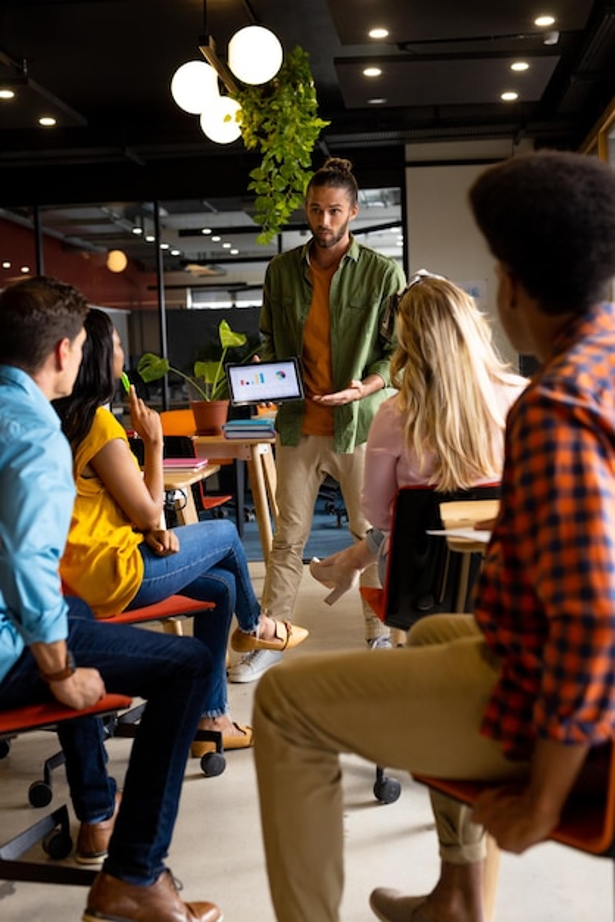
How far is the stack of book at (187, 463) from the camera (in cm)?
389.6
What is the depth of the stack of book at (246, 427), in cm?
506.6
